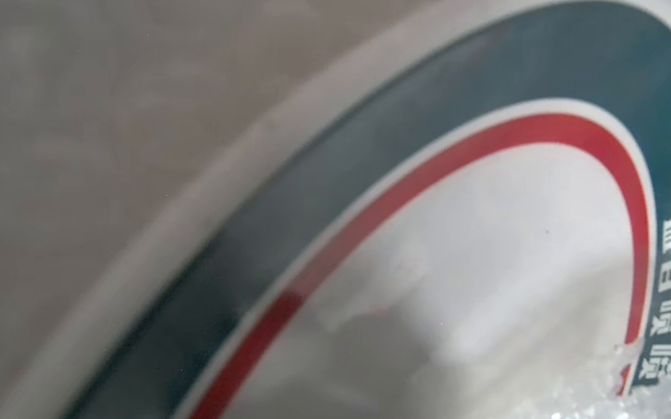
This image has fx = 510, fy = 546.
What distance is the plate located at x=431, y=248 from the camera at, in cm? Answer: 7.6 cm
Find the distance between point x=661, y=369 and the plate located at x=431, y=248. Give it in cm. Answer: 11.6 cm
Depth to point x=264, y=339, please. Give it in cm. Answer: 6.4 cm
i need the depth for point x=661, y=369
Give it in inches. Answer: 5.6 in
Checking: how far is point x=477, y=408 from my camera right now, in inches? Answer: 4.0 in
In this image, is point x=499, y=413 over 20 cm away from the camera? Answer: no
